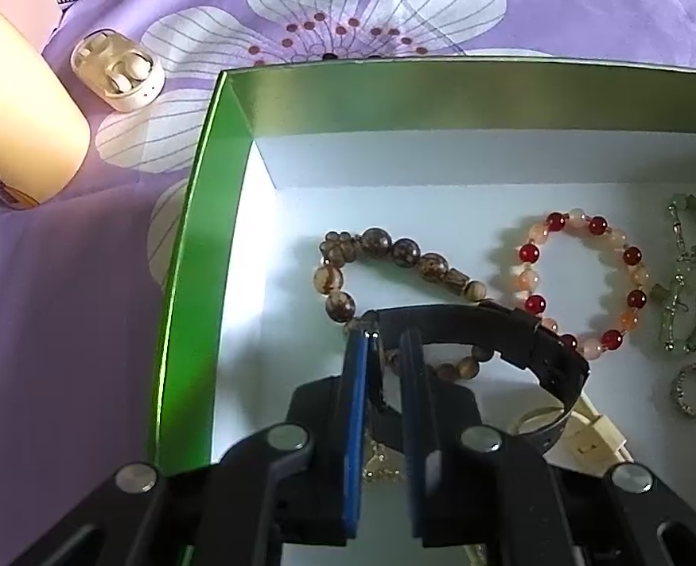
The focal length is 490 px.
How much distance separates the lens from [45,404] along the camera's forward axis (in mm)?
183

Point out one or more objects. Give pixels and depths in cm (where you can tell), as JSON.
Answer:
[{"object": "cream watch", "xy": [580, 427], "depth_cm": 14.2}, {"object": "green box", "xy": [190, 272], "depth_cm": 12.5}, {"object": "green chain", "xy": [691, 280]}, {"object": "black watch", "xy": [508, 344], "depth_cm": 15.3}, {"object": "red bead bracelet", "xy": [580, 280]}, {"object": "small ring", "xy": [695, 392]}]

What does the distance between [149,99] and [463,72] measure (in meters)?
0.18

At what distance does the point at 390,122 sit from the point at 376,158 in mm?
21

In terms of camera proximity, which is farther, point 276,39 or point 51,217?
point 276,39

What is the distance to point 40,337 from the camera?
195 millimetres

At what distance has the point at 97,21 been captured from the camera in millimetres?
267

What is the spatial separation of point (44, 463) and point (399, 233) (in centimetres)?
18.5

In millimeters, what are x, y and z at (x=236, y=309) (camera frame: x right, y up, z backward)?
(-37, -9, -161)

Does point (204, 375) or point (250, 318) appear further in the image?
point (250, 318)

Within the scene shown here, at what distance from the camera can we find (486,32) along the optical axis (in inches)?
9.21

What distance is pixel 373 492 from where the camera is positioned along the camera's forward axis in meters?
0.16

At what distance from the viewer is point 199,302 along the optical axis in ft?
0.43

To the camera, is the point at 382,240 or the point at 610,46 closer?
the point at 382,240

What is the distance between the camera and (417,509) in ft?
0.24

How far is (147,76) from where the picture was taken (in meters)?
0.23

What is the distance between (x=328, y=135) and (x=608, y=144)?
108 millimetres

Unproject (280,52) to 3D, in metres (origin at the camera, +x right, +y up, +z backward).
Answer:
(-0.038, 0.122, -0.239)
